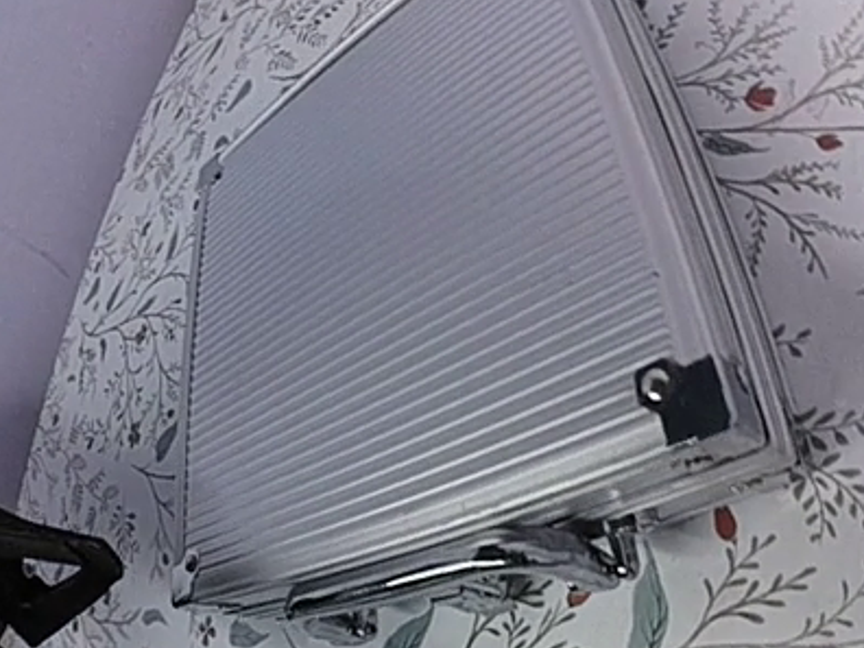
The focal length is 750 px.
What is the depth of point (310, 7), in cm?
46.9
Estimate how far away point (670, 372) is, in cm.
14.2
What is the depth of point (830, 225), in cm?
19.1
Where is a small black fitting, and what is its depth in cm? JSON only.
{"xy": [692, 400], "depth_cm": 13.8}
